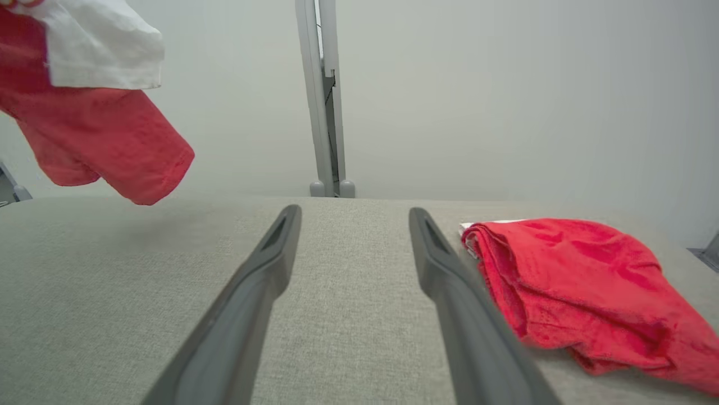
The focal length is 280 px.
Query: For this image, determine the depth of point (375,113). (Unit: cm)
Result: about 61.0 centimetres
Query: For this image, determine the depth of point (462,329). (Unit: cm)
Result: about 6.4 centimetres
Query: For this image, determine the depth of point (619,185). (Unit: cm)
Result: about 62.1 centimetres
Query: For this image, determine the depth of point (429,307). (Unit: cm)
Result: about 22.2 centimetres
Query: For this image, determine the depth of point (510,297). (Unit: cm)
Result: about 19.1 centimetres
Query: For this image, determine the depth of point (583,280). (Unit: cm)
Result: about 18.9 centimetres
